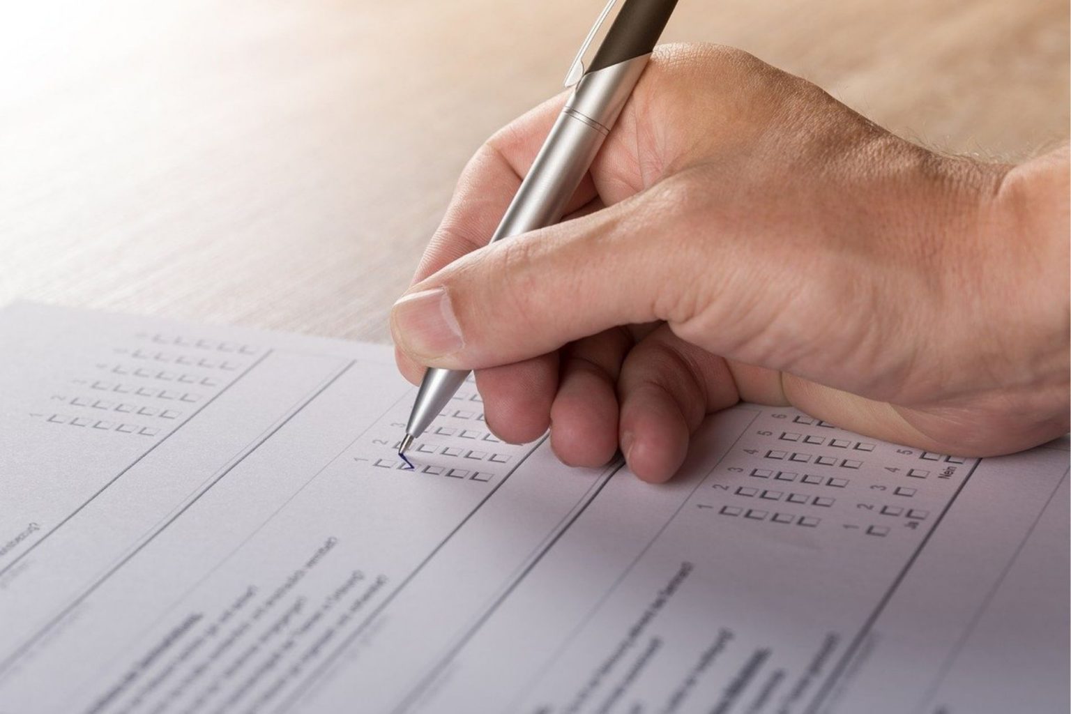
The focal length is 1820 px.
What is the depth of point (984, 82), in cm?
51.3
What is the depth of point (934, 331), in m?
0.320
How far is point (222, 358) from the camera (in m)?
0.400
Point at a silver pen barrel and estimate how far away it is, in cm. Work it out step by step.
Position in the image: (544, 195)
Edges: (399, 449), (634, 57)
Apparent size = sqrt((634 - 399)**2 + (449 - 57)**2) = 457 px
Actual size ~ 9.3 cm
Distance from the camera = focal length * actual size / apparent size = 1820 * 9.3 / 457 = 37.0 cm
